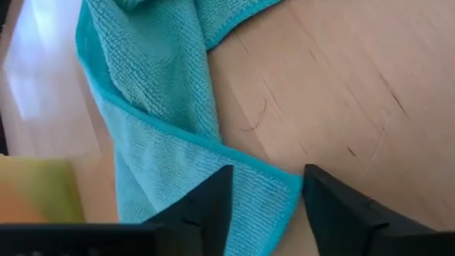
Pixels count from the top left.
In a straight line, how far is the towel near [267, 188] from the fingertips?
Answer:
0.012 m
